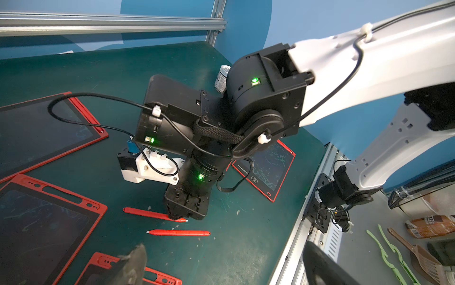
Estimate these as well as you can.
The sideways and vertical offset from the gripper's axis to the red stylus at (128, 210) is 17 cm left and 12 cm down.
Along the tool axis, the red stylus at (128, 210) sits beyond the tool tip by 15 cm.
